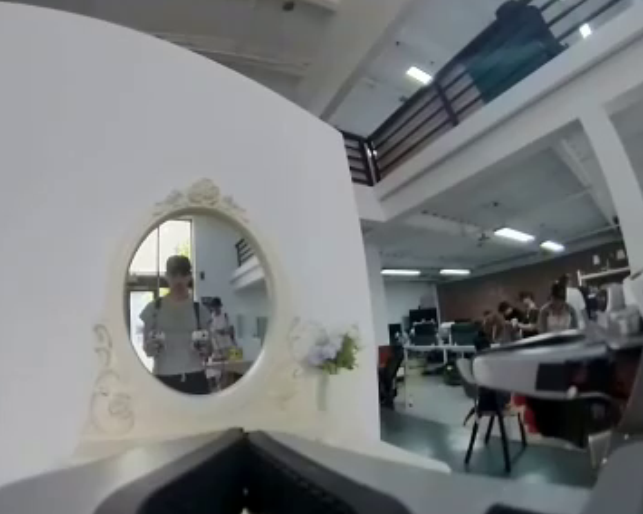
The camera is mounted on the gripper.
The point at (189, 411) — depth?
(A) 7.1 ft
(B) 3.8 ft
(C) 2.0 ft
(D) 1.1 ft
C

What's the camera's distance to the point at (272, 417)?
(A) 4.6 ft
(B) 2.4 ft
B

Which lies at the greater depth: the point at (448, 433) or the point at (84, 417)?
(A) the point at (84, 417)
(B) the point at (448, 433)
B

